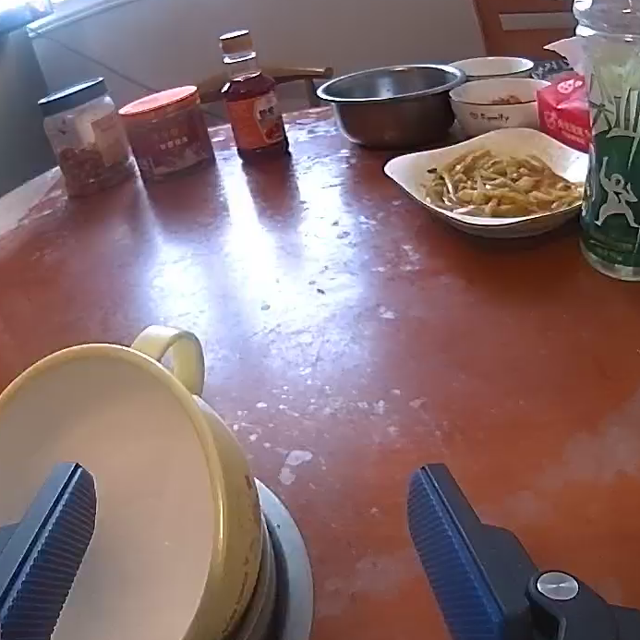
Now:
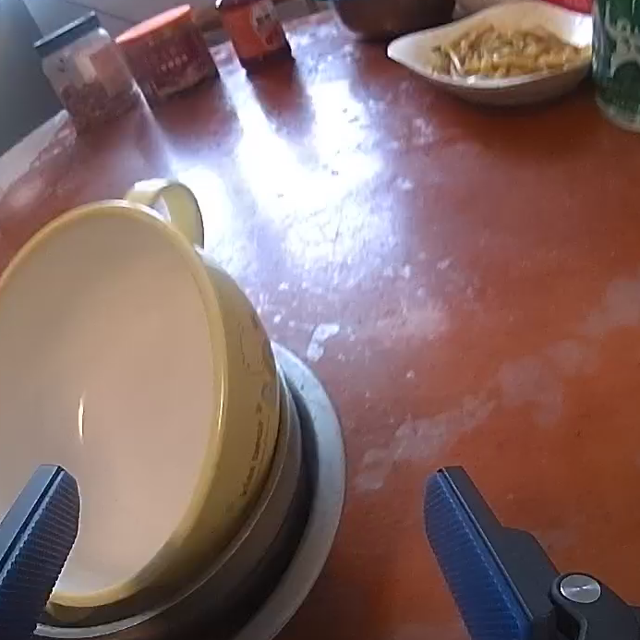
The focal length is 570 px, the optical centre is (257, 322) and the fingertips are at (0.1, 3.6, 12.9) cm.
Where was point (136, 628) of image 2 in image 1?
out of view
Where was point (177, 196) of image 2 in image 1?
[183, 347]
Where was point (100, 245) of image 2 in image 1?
[108, 381]
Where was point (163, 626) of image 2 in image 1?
out of view
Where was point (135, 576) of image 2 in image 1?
out of view
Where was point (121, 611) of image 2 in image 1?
out of view
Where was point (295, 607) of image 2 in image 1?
out of view
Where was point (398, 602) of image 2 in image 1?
out of view
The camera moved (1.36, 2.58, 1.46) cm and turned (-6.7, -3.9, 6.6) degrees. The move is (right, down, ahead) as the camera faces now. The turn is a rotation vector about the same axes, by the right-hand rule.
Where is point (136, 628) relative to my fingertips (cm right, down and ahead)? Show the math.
Match in image 1: out of view, so can't triangulate
Depth ≈ 12.0 cm
Right of the camera ≈ -2.9 cm
Down from the camera ≈ 7.3 cm
From the fingertips = (right, down, depth) − fingertips = (-2.9, 7.3, 12.0) − (0.1, 3.6, 12.9) = (-3.0, 3.7, -0.9) cm
Between the fingers? no
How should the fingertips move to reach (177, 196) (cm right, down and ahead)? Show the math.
Match in image 1: (183, 347)
Lens distortion: small
Corrected for the turn = (183, 347) rotated by (6.7, 3.9, -6.6) degrees = (222, 287)
Shift in y = 287 − 196 = 91 px
Pixels from centre = 287 − 322 = -35 px
Depth = (focal length × move down − pixels from centre × move ahead) / shift = (570 × 2.58 − (-35) × 1.46) / 91 = (1470.6 − (-51.1)) / 91 = 1521.7 / 91 = 16.7 cm
Right of the camera = (x − centre x) × depth / focal length = (177 − 257) × 16.7 / 570 = -2.3 cm
Down from the camera = (y − centre y) × depth / focal length = (196 − 322) × 16.7 / 570 = -3.7 cm
From the fingertips = (right, down, depth) − fingertips = (-2.3, -3.7, 16.7) − (0.1, 3.6, 12.9) = (-2.4, -7.3, 3.8) cm
Between the fingers? no
